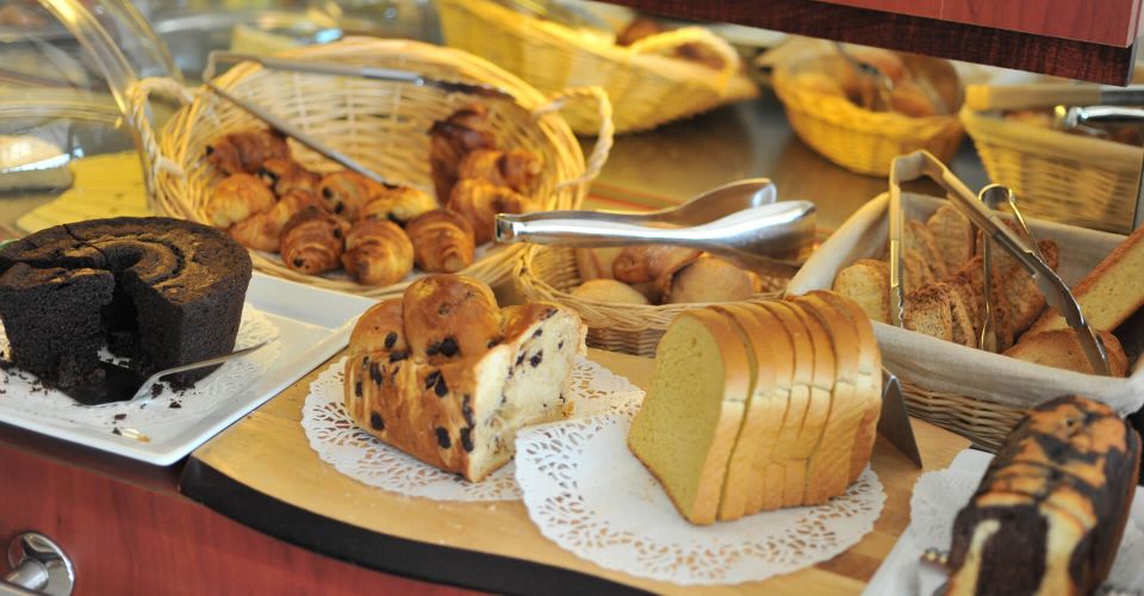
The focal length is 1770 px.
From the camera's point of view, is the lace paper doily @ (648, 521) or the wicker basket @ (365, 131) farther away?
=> wicker basket
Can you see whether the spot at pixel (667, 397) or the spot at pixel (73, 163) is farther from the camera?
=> spot at pixel (73, 163)
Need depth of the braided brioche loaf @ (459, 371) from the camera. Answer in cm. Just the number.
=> 103.3
